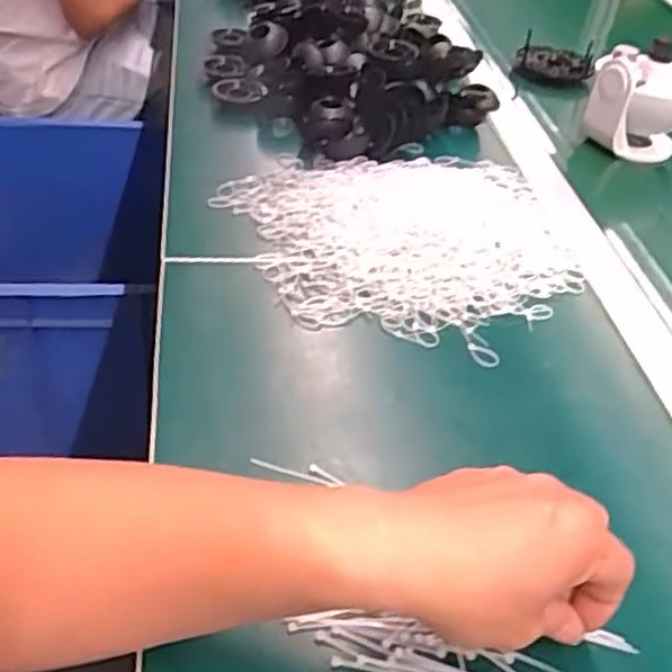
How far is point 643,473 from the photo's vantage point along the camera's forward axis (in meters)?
0.512

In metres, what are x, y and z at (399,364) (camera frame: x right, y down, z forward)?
(0.044, 0.020, 0.568)

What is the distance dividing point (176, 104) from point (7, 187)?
0.523 metres

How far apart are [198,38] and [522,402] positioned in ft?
2.161

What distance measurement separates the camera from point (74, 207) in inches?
51.57

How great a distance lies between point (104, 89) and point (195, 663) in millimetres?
1079

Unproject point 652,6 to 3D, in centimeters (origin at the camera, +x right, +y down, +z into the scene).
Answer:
(63.9, -66.7, 166.7)

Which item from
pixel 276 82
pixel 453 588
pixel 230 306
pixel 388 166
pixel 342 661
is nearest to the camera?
pixel 453 588

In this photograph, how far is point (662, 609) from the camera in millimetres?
430

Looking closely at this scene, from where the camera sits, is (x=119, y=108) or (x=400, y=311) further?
(x=119, y=108)

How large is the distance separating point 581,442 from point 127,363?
0.546 meters

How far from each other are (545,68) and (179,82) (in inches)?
17.54

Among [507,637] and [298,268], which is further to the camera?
[298,268]

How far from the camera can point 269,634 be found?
0.403m

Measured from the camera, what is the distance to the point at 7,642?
0.334 m

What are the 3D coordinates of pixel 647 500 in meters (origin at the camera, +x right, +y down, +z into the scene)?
(0.188, 0.099, 0.493)

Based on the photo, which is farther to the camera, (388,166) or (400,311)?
(388,166)

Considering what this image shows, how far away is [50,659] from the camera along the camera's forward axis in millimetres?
346

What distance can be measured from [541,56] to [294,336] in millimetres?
638

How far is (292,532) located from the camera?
0.320 meters

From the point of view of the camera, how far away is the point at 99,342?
908mm

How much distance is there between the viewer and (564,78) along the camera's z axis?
0.993 meters

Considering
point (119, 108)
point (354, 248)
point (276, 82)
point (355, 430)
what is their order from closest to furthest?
point (355, 430) → point (354, 248) → point (276, 82) → point (119, 108)
